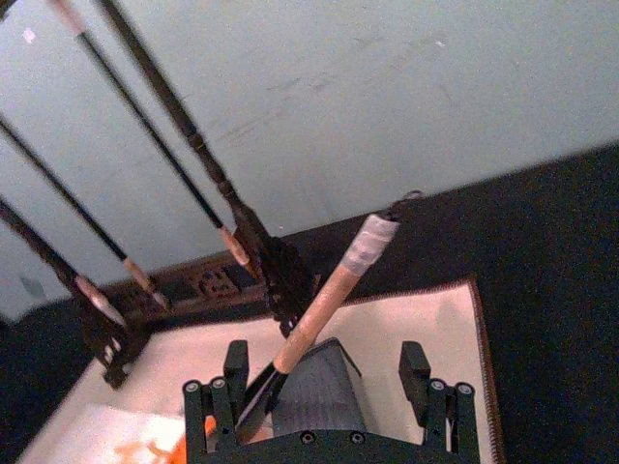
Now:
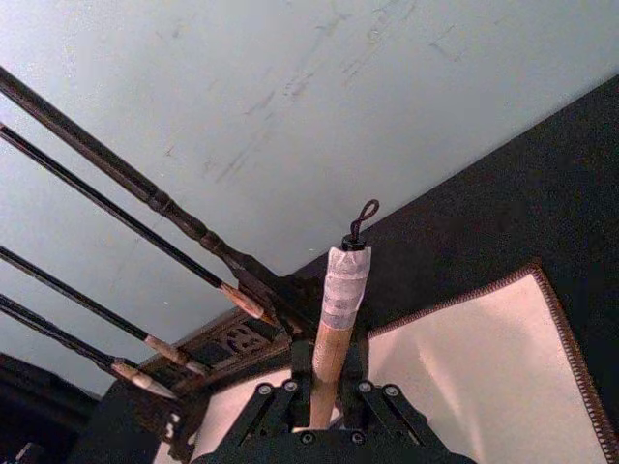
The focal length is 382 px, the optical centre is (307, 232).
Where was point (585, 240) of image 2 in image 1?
[511, 269]
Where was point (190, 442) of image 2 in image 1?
[124, 369]
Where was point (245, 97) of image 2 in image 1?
[272, 74]
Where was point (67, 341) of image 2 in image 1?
[35, 244]
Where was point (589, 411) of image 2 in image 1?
[484, 382]
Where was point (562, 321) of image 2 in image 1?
[481, 321]
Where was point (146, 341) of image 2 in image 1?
[124, 263]
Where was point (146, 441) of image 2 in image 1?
[70, 365]
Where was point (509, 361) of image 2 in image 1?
[435, 343]
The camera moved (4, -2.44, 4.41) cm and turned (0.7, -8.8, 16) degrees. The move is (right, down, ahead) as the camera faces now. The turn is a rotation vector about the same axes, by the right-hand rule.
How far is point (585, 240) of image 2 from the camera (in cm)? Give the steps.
Match in image 1: (511, 269)
Lens distortion: small
With the camera's turn undone = (511, 269) rotated by (-0.7, 8.8, -16) degrees = (597, 205)
Disparity in y = 205 - 240 = -35 px
Pixels from centre = 205 - 232 = -27 px
Depth = (focal length * move down - pixels from centre * move ahead) / disparity = (382 * (-2.44) - (-27) * 4.41) / (-35) = (-932.08 - (-119.07)) / (-35) = -813.01 / (-35) = 23.2 cm
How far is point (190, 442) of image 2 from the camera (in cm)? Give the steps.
Match in image 1: (124, 369)
Lens distortion: small
With the camera's turn undone = (124, 369) rotated by (-0.7, 8.8, -16) degrees = (233, 402)
Disparity in x = 233 - 190 = 43 px
Pixels from centre = 233 - 307 = -74 px
Depth = (focal length * move right - pixels from centre * move ahead) / disparity = (382 * 4 - (-74) * 4.41) / 43 = (1528 - (-326.34)) / 43 = 1854.34 / 43 = 43.1 cm
